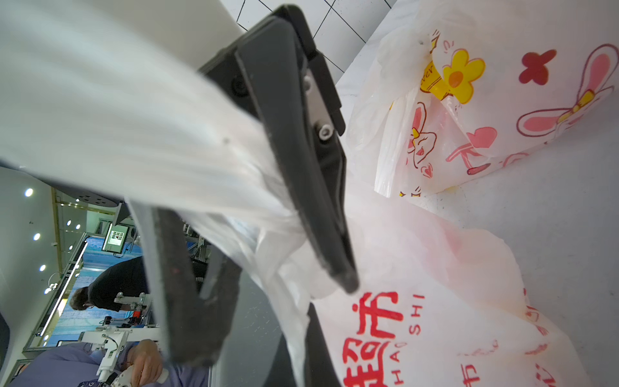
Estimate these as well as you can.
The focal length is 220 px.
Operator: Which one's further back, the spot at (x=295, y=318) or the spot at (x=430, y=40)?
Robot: The spot at (x=430, y=40).
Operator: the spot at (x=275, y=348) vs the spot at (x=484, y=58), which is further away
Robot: The spot at (x=275, y=348).
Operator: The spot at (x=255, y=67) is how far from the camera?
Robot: About 6.7 cm.
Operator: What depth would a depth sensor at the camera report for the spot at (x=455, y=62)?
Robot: About 18.7 cm.
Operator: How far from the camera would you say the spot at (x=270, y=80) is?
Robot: About 6.6 cm.
